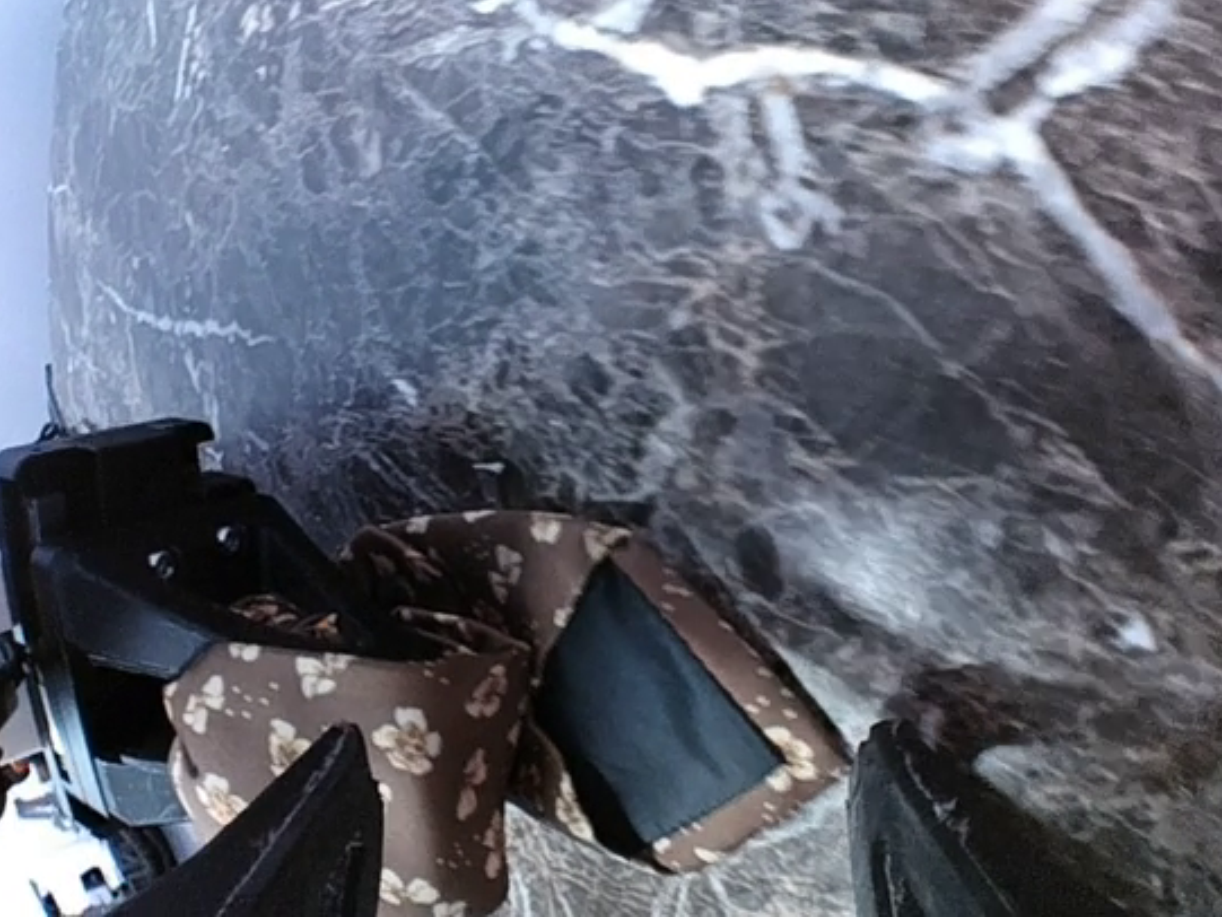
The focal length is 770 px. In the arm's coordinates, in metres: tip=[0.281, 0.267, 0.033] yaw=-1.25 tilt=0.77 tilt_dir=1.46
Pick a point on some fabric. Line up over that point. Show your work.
Fabric: pixel (491, 583)
Spot straight below the gripper: (703, 708)
Error right in the image ≈ -0.046 m
Error up in the image ≈ 0.008 m
Image right, in the arm's axes = (cos(yaw), sin(yaw)) = (cos(-1.25), sin(-1.25)) = (0.315, -0.949)
Image up, in the arm's axes = (-sin(yaw), cos(yaw)) = (0.949, 0.315)
Move = error right × image right + error up × image up = -0.046 × (0.315, -0.949) + 0.008 × (0.949, 0.315) = (-0.007, 0.046) m
Target = tip + move = (0.281, 0.267) + (-0.007, 0.046) = (0.274, 0.313) m
Distance to move = √((-0.007)² + 0.046²) = 0.047 m
Already lined up (within 0.02 m)? 0.047 ≥ 0.02, so no
